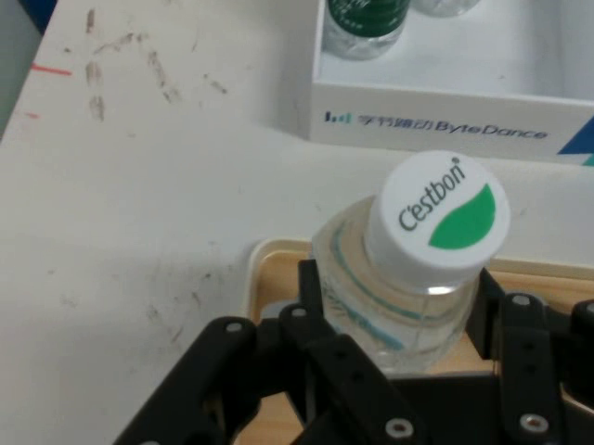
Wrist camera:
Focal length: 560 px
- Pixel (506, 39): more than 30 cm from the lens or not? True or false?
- true
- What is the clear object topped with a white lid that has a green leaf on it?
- It is a plastic water bottle.
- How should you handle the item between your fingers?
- Grip it gently but firmly around its sides and keep it upright, so the thin plastic isn't crushed.
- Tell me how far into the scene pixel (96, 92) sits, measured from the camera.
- roughly 42.9 cm
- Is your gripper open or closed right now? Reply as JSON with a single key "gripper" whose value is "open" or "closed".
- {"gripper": "open"}
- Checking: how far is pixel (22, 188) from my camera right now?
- roughly 40.4 cm
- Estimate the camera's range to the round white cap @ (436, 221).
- roughly 14.2 cm
